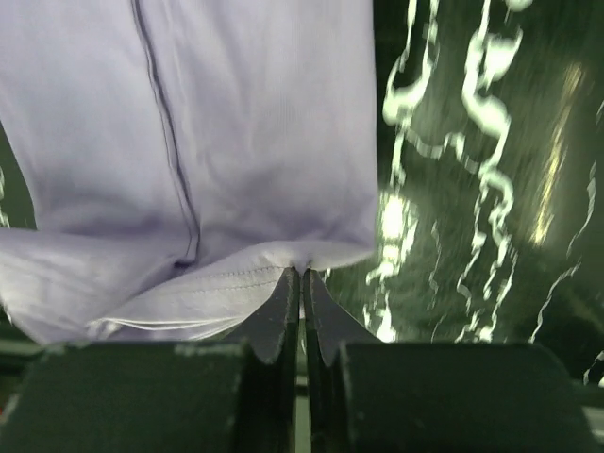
Input: is the camera less than 30 centimeters away from pixel (75, 122)
(yes/no)
Output: Yes.
Input: Is pixel (390, 237) nearer the camera than pixel (330, 57), or is it the reverse?
Output: Pixel (330, 57).
Input: how far apart pixel (330, 57) and pixel (17, 371)
No need to be exact.
Output: 40 centimeters.
Input: Does pixel (525, 90) lie farther from the camera than pixel (165, 249)? (yes/no)
Output: No.
Input: How far into the scene is pixel (281, 384), counting from the camera? No need to be exact.
Output: 6 centimeters.
Input: Find the depth of pixel (17, 371). No need to be exact.
Output: 35 centimeters.
Input: How far is it from pixel (75, 122) over to pixel (390, 237)? No need to be exact.
Output: 21 centimeters.
